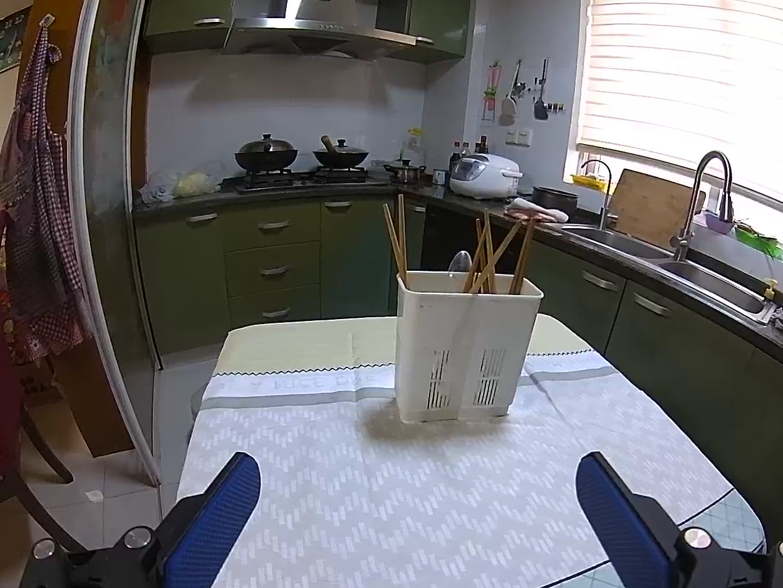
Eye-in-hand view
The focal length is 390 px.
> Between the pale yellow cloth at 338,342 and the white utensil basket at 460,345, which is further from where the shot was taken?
The pale yellow cloth.
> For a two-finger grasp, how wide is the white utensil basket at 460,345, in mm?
About 140 mm.
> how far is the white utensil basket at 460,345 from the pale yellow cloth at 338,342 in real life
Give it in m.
About 0.254 m.
